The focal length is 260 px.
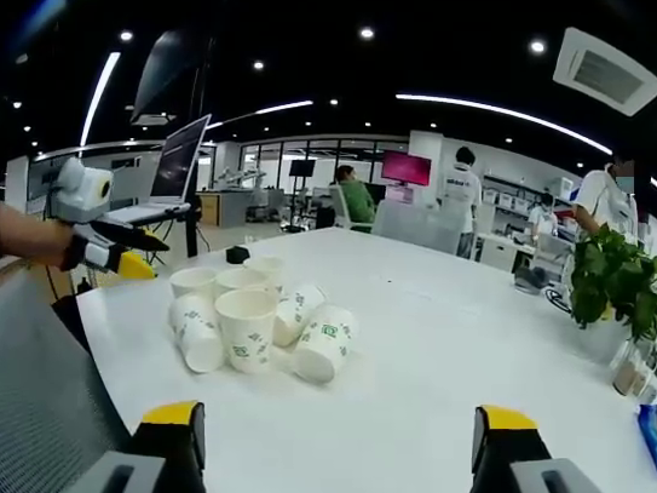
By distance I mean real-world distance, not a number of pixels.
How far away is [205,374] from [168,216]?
507 millimetres

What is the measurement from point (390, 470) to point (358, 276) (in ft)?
1.662

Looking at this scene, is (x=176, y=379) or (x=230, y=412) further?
(x=176, y=379)

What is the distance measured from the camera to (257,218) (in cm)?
487.3

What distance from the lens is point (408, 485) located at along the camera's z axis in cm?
13.2

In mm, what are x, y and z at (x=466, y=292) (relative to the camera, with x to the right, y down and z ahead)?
(380, 117, 624)

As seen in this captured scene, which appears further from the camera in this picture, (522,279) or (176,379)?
(522,279)

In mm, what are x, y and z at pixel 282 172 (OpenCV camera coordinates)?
(-998, -1630, 5386)

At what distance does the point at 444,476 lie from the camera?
0.136 metres

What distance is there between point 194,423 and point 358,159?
5.596 meters

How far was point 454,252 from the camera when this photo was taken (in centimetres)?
110.5

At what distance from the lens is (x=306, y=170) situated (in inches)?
169.74

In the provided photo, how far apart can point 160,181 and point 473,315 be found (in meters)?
0.938

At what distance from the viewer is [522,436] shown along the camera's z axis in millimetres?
51

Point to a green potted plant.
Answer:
(618, 281)

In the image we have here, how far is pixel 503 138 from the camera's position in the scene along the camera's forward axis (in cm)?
391.4

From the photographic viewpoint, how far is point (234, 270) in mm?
351
